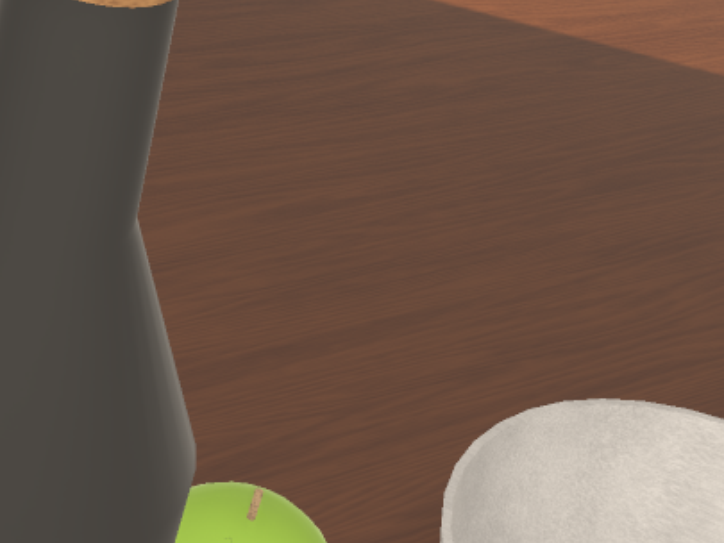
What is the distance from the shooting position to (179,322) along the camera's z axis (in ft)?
2.326

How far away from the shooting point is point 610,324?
79.0cm

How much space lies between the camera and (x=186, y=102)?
2.787 ft

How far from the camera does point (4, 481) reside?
1.032 feet

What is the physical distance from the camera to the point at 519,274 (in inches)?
31.64
